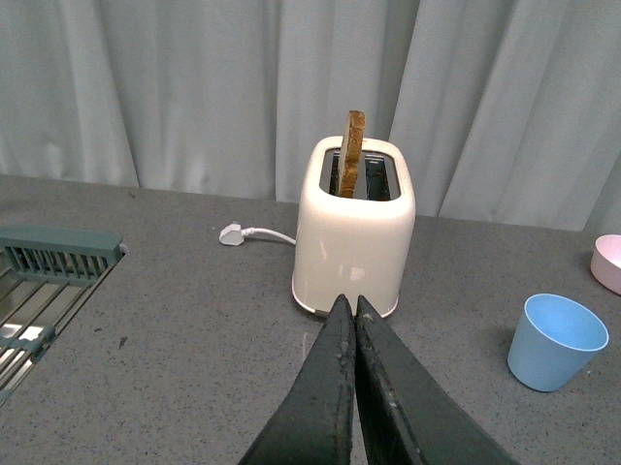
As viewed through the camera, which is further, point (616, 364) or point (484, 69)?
point (484, 69)

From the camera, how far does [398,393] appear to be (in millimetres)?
66

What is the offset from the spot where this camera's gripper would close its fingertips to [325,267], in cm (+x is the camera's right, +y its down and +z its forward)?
(0.7, 1.4, 32.7)

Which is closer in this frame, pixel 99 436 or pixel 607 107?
pixel 99 436

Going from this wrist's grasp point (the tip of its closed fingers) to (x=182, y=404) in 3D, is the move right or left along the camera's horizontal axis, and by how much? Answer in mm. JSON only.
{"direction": "left", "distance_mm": 135}

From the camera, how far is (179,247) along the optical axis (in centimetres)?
59.5

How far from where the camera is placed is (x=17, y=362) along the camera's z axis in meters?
0.43

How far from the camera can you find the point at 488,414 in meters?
0.39

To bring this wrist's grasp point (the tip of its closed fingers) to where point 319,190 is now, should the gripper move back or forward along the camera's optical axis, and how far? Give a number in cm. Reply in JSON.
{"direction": "forward", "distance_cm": 31.1}

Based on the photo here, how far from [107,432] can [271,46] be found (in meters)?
0.56

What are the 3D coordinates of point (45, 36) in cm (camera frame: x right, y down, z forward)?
(-43.0, -32.8, 62.3)

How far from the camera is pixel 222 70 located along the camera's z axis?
61.4cm

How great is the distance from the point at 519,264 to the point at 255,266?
0.41m

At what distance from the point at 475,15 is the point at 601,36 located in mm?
173

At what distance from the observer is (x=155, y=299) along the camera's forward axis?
496 mm

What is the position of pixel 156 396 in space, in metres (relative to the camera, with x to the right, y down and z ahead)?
(-0.152, 0.158, 0.382)

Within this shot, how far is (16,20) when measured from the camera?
1.989ft

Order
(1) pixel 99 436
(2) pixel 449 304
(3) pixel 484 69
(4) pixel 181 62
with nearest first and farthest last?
(1) pixel 99 436 → (2) pixel 449 304 → (3) pixel 484 69 → (4) pixel 181 62

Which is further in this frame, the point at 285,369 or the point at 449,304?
the point at 449,304

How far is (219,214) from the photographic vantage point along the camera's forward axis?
683 mm

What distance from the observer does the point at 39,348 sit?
444 millimetres

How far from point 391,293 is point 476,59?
0.38 m

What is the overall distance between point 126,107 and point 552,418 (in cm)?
76.0

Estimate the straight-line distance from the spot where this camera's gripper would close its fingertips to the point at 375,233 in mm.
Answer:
305

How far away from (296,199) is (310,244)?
0.32 metres

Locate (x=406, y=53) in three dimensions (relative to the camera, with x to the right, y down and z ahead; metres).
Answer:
(0.147, -0.282, 0.588)

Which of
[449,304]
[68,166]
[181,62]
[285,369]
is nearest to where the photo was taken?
[285,369]
